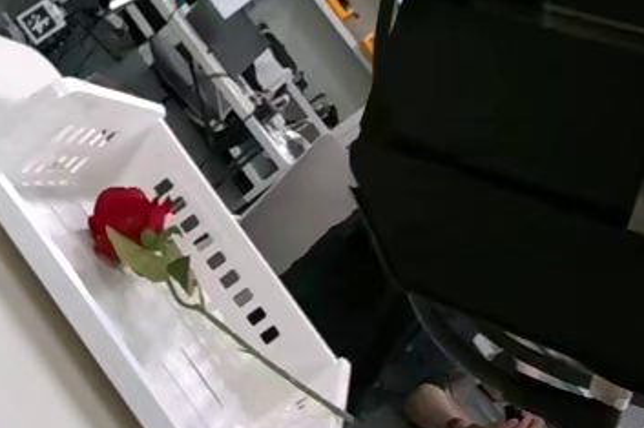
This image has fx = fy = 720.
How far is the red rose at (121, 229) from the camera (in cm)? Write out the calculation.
Real size ≈ 7.0 cm
Edge pixels: (107, 258), (142, 192)
Size in the image = √((142 - 107)² + (258 - 192)²) = 75 px
Distance from the camera = focal length × real size / size in the image = 720 × 7.0 / 75 = 67.2 cm
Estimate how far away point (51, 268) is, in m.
0.539
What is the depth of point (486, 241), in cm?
9.8
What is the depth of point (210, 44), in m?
3.086
